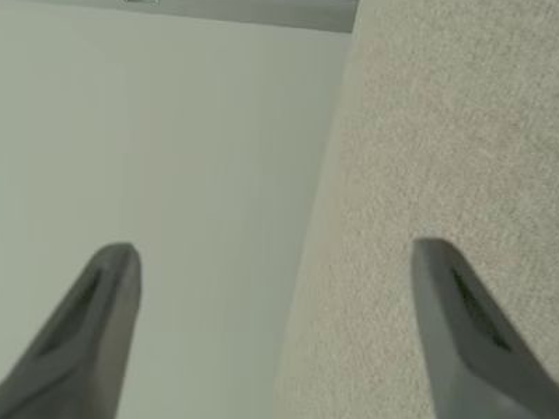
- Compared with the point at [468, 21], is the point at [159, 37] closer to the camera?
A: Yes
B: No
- B
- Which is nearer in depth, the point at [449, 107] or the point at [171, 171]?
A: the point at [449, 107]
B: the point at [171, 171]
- A
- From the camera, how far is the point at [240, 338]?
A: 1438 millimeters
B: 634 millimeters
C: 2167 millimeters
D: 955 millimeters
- D
